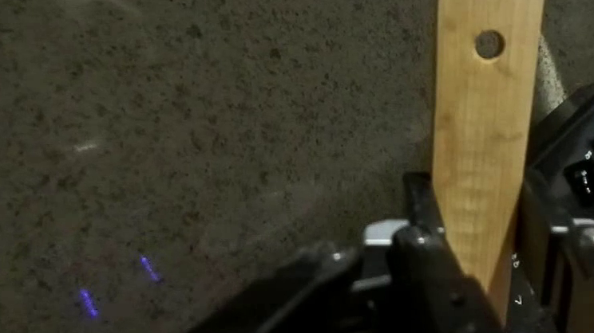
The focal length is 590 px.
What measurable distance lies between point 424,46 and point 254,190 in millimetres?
252

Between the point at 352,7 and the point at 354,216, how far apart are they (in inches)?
7.74

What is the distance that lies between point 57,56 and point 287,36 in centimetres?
18.3

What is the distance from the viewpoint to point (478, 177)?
151mm

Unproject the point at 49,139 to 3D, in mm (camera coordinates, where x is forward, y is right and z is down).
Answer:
(398, -158, -18)

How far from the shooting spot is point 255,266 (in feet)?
1.58

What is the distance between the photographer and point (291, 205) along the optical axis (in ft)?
1.65

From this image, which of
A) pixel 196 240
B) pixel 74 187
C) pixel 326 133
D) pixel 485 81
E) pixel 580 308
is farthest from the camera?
pixel 326 133

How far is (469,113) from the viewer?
14.5 centimetres

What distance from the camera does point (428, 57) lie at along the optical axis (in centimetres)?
60.3

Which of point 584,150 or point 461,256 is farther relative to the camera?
point 584,150

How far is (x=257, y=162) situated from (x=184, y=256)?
0.09m

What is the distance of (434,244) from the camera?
0.402 ft

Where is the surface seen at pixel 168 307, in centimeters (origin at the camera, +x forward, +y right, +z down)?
(44.1, -9.1, 10.2)

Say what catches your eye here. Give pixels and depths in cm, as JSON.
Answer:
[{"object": "handle", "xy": [483, 120], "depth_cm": 14.5}]

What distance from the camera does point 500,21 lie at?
0.14m

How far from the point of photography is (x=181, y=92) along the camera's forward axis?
0.45 meters

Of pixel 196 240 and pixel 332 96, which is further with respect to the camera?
pixel 332 96
